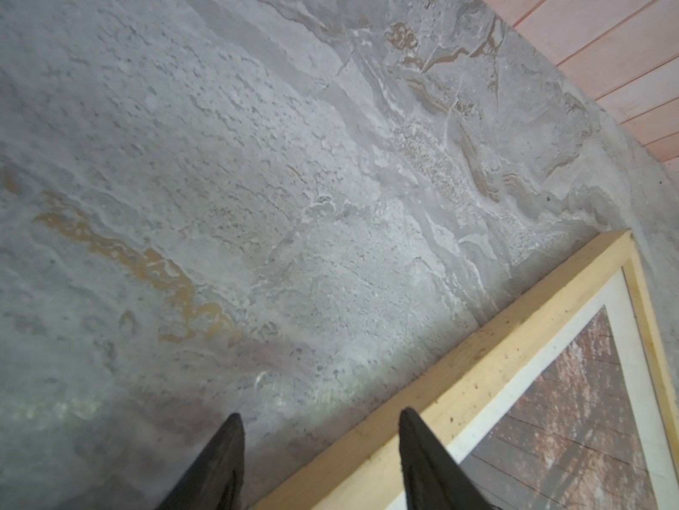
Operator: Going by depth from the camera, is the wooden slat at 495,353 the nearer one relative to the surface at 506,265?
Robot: Yes
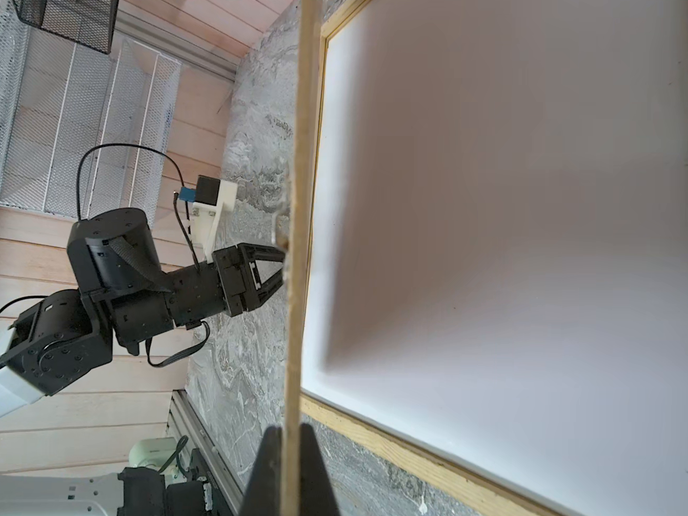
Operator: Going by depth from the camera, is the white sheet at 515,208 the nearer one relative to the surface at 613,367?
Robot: No
